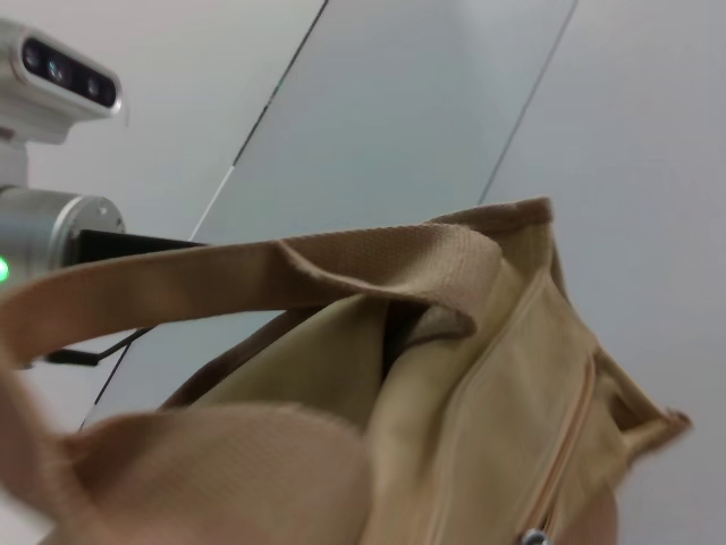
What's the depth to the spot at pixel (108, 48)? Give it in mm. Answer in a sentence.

The distance from the camera to the spot at pixel (108, 48) is 854 mm.

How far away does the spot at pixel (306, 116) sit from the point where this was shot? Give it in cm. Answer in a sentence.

Along the camera's viewing axis, the spot at pixel (306, 116) is 97.9 cm out.

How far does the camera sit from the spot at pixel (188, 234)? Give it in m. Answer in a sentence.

The spot at pixel (188, 234) has a depth from the camera of 0.985 m.

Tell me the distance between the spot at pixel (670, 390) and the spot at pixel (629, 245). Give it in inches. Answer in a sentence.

As the crow flies, the spot at pixel (670, 390) to the spot at pixel (629, 245) is 5.7 in.

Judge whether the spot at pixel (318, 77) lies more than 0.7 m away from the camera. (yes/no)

Yes.

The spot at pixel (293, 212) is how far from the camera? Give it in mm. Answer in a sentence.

The camera is separated from the spot at pixel (293, 212) by 909 mm.

